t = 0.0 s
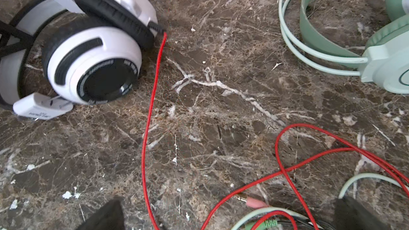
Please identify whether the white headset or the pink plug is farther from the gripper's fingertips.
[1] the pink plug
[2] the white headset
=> 2
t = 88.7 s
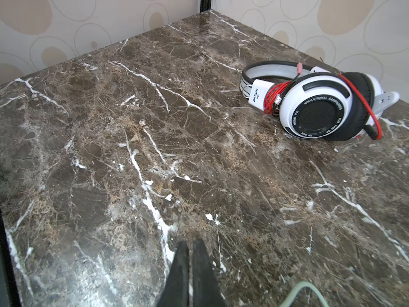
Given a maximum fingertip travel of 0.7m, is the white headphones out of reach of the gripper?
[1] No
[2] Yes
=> 1
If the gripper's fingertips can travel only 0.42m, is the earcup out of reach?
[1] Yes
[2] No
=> 2
